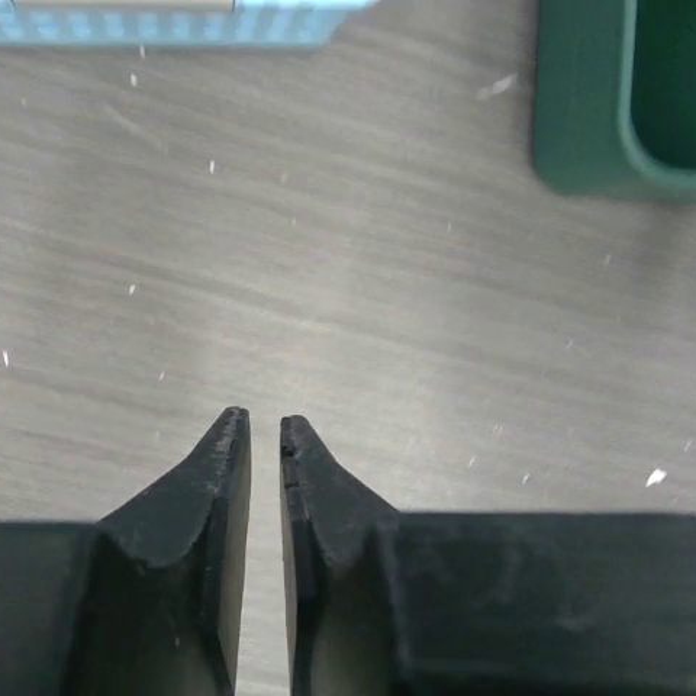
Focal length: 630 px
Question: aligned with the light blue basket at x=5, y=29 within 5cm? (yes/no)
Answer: no

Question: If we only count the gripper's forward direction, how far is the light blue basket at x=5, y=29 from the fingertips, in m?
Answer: about 0.195m

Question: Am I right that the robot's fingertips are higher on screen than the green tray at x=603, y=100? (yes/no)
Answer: no

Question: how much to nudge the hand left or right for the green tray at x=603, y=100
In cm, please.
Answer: 14.4cm to the right

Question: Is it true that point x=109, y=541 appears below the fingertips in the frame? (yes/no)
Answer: yes

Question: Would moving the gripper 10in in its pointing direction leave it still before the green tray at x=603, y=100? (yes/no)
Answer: no

